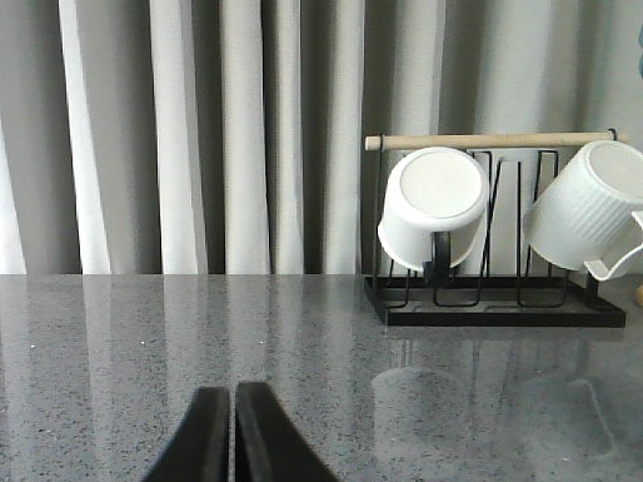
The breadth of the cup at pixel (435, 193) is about 3.3 inches.
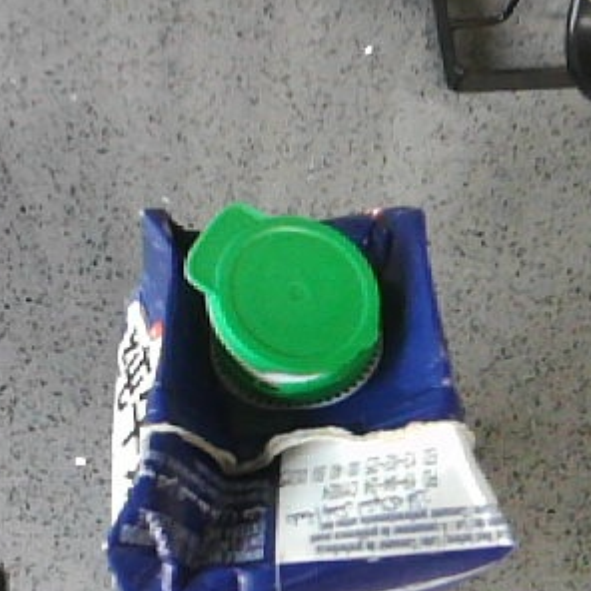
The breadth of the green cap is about 1.2 inches.
